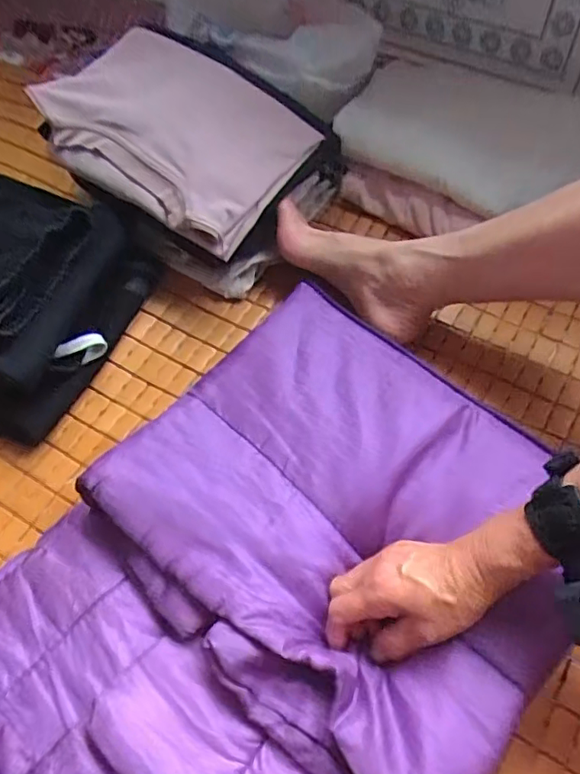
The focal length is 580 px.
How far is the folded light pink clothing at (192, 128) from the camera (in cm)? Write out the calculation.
Edges: (28, 85), (257, 219)
Actual span ~ 28.9 cm
Span in the image = sqrt((257 - 28)**2 + (219 - 85)**2) = 265 px
Depth = focal length * actual span / span in the image = 580 * 28.9 / 265 = 63.3 cm
